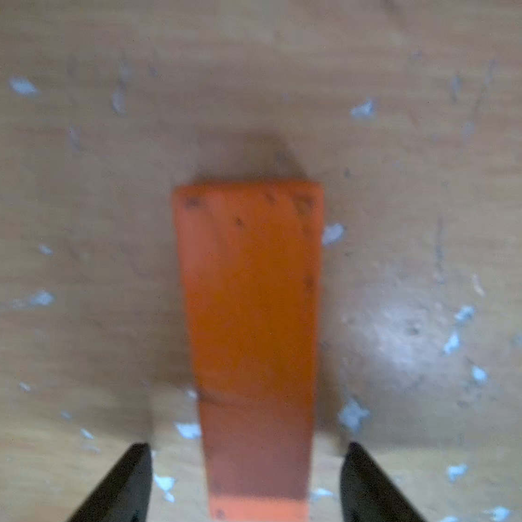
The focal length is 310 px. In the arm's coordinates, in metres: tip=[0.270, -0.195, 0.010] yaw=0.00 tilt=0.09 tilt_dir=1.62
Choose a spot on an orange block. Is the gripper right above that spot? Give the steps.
Orange block: pixel (242, 382)
Where the gripper would land: (239, 459)
Error right in the image ≈ 0.000 m
Error up in the image ≈ 0.031 m
Image right, in the arm's axes = (cos(yaw), sin(yaw)) = (cos(0.00), sin(0.00)) = (1.000, 0.000)
Image up, in the arm's axes = (-sin(yaw), cos(yaw)) = (0.000, 1.000)
Move = error right × image right + error up × image up = 0.000 × (1.000, 0.000) + 0.031 × (0.000, 1.000) = (0.000, 0.031) m
New position = tip + move = (0.270, -0.195) + (0.000, 0.031) = (0.270, -0.164) m
Length of the move = √(0.000² + 0.031²) = 0.031 m
Lined up (within 0.02 m)? 0.031 ≥ 0.02, so no
